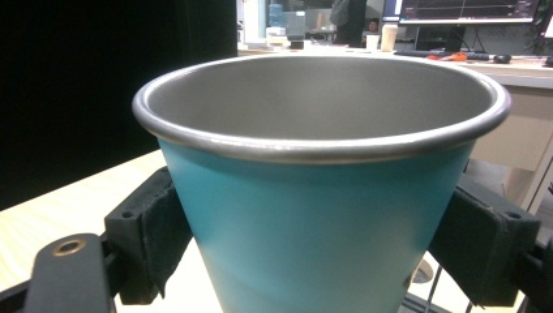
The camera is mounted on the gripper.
**Question:** Where along the depth axis is the teal metal cup seen at (322,202), counting from the camera in inches? It may not be in the frame, in which case answer missing.
**Answer:** 1.8in

